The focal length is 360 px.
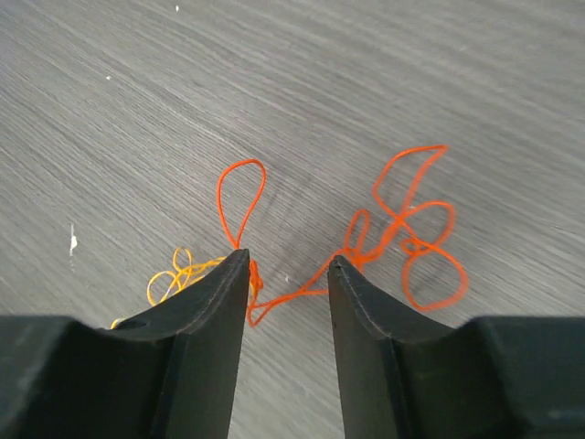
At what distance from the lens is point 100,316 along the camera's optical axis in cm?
25.3

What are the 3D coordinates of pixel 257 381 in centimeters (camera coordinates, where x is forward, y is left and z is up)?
(21.9, 2.3, -10.0)

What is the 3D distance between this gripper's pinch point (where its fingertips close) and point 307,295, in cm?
7.3

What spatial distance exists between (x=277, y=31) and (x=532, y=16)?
149 mm

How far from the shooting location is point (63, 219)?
269mm

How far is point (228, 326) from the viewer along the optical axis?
10.1 cm

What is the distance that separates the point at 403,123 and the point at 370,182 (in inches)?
1.55

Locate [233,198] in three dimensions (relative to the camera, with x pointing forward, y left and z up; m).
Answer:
(0.234, 0.039, 0.013)

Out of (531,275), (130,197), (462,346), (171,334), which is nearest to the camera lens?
(462,346)

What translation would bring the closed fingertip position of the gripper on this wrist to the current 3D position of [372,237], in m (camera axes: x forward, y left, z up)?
(0.060, -0.049, 0.007)

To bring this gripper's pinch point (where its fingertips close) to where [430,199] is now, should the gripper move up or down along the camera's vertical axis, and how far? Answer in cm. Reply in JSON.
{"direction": "up", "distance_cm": 2.9}

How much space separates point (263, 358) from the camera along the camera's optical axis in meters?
0.220

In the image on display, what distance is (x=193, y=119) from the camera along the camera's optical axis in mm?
247

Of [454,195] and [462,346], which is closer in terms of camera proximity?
[462,346]

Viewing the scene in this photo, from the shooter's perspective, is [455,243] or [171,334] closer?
[171,334]

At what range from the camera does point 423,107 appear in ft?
0.682

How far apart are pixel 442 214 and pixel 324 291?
0.081 m

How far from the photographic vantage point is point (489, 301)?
7.50 inches

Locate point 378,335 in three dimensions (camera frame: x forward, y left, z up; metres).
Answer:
(0.067, -0.016, -0.022)

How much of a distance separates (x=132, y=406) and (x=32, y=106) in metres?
0.325

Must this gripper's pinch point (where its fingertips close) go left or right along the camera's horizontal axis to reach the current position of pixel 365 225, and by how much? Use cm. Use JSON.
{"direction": "right", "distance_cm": 4.5}

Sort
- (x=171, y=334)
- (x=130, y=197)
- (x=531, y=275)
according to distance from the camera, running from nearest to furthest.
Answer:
(x=171, y=334), (x=531, y=275), (x=130, y=197)

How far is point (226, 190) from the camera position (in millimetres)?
236

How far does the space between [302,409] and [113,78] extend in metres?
0.267

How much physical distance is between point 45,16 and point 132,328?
33.7 cm

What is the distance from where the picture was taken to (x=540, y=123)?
0.191 meters
